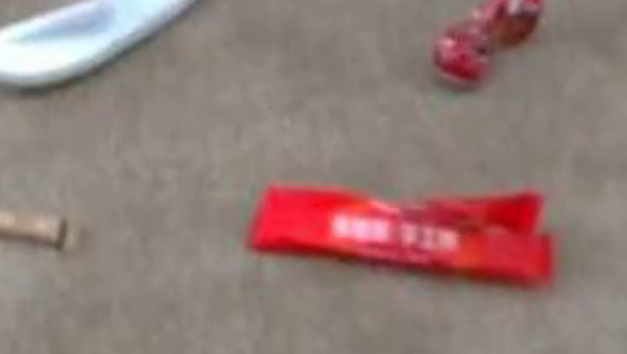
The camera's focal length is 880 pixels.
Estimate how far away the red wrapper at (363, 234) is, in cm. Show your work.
Actual size ≈ 23.1 cm
Edge pixels: (252, 231), (551, 240)
Size in the image = √((551 - 252)² + (240 - 231)²) = 299 px
Distance = focal length × actual size / size in the image = 880 × 23.1 / 299 = 68.0 cm
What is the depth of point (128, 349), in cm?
66.4
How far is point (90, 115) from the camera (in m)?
0.86
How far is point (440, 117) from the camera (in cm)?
81.8
